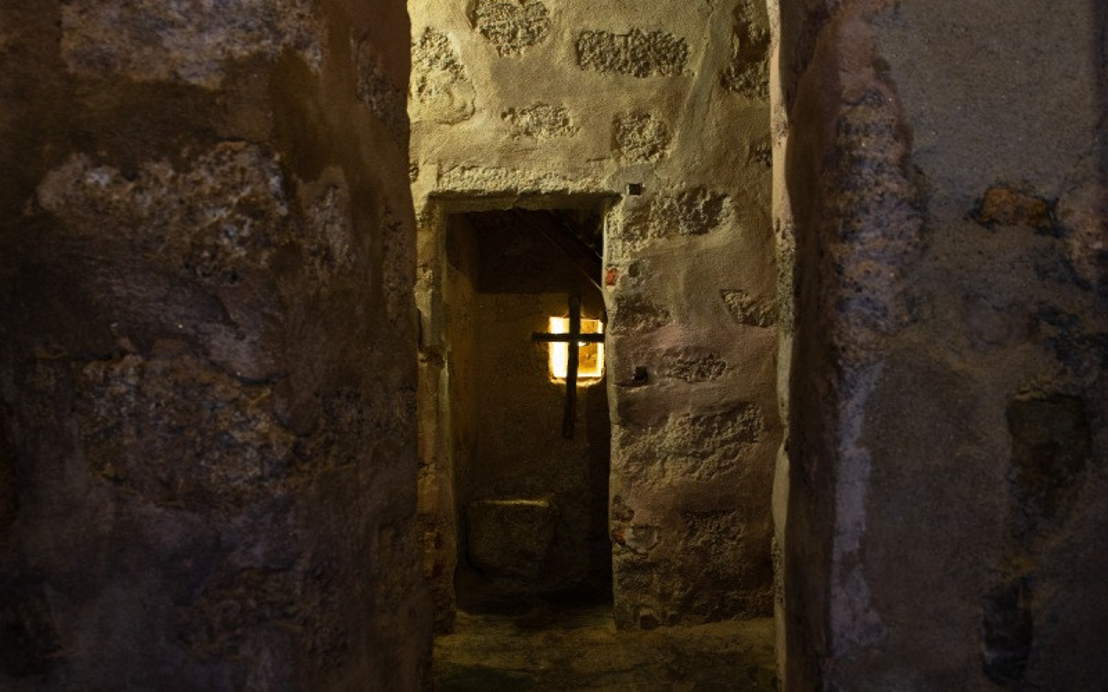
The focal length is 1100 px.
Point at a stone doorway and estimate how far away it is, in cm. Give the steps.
Pixel: (513, 418)
Endpoints: (513, 211), (517, 609)
Size in the image = √((517 - 513)² + (609 - 211)²) = 398 px
Actual size ≈ 182.0 cm
Distance = focal length × actual size / size in the image = 1100 × 182.0 / 398 = 503.0 cm
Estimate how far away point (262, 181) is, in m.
1.96
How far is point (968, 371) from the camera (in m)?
1.96
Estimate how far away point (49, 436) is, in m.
1.95
